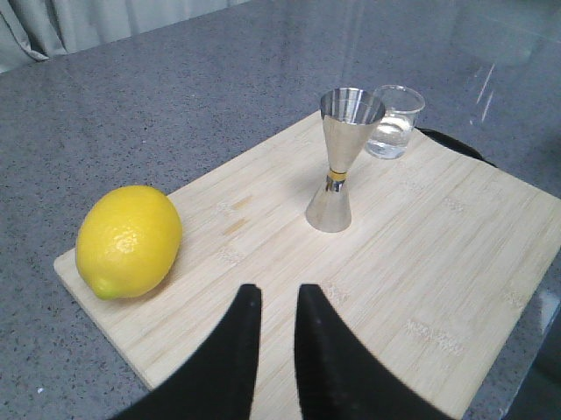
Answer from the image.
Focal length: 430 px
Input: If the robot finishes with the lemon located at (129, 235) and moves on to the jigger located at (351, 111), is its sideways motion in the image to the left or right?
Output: Right.
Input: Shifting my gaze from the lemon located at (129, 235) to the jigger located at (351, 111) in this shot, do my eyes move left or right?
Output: Right.
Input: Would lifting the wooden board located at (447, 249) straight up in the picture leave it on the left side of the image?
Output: No.
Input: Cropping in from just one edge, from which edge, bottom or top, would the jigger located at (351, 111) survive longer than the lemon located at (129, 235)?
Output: Bottom.
